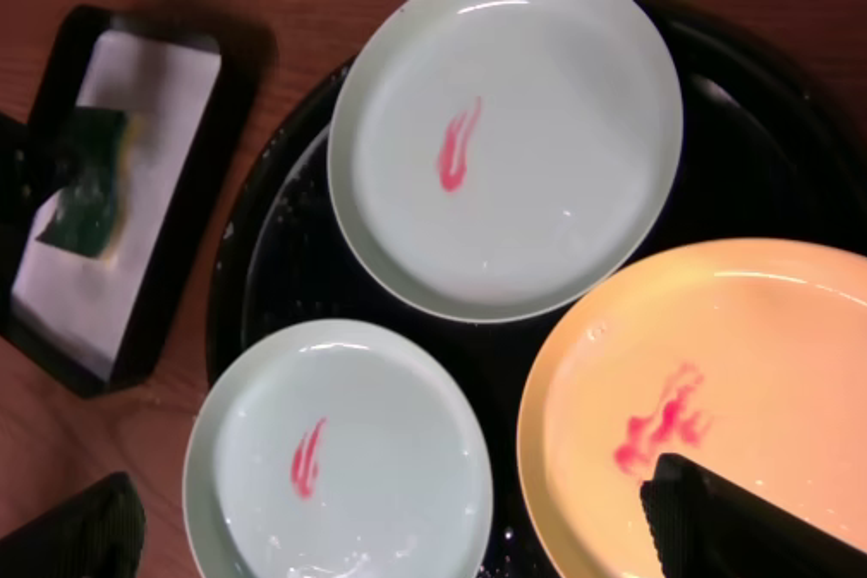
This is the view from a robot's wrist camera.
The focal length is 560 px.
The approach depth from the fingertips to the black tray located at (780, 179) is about 18.3 cm.
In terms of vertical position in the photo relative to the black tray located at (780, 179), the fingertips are further down.
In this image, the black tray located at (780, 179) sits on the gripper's right.
